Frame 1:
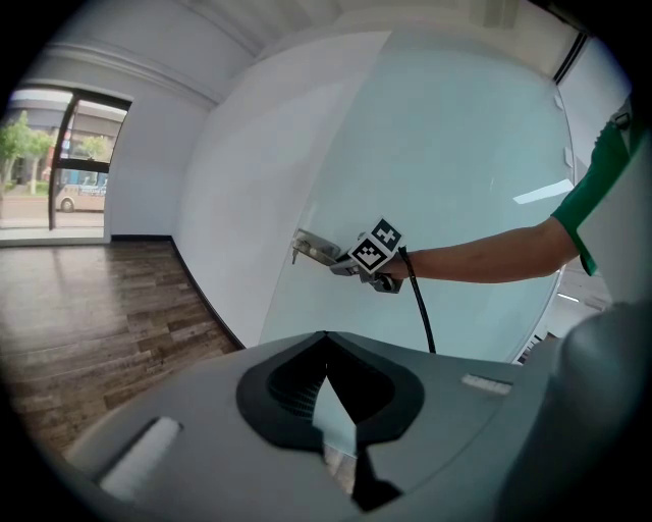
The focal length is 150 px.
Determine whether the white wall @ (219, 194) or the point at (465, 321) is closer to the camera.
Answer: The point at (465, 321).
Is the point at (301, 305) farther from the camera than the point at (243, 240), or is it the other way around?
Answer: The point at (243, 240).
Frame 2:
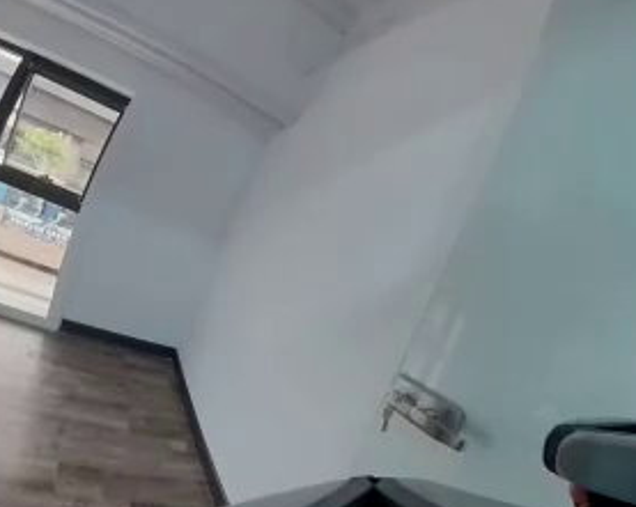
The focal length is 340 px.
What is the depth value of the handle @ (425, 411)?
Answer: About 55.9 centimetres.
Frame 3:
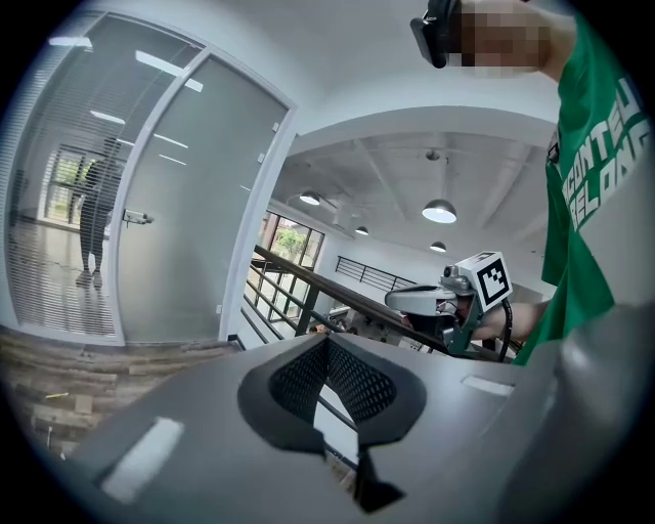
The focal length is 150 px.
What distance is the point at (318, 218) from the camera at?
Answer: About 565.6 centimetres.
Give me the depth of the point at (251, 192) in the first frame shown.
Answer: About 81.0 centimetres.
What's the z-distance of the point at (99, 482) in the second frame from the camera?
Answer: About 115.8 centimetres.
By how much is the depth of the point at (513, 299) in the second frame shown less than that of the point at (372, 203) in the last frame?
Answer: 480.2 centimetres.
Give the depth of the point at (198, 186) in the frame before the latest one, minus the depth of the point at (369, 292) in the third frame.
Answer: -411.8 centimetres.
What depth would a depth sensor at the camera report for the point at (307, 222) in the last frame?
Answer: About 582.5 centimetres.
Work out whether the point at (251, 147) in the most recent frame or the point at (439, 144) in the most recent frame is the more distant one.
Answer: The point at (439, 144) in the most recent frame.
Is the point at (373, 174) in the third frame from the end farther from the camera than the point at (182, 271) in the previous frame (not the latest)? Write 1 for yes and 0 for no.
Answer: 0
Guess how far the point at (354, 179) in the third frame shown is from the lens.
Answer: About 425.0 centimetres.
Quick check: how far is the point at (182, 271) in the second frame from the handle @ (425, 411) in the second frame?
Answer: About 232.7 centimetres.
